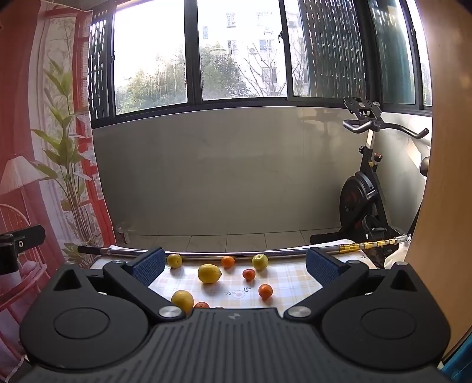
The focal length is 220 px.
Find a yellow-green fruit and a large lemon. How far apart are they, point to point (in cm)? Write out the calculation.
Yellow-green fruit: pixel (209, 273), depth ~ 55.8 cm
Large lemon: pixel (182, 298), depth ~ 46.0 cm
Gap across the image ~ 6.1 cm
Depth gap = 55.8 - 46.0 = 9.8 cm
Straight-line distance = sqrt(gap across the image**2 + depth gap**2) = sqrt(6.1**2 + 9.8**2) = 11.5 cm
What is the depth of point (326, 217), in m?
1.682
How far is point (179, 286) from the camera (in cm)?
56.7
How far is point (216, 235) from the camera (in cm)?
176.9
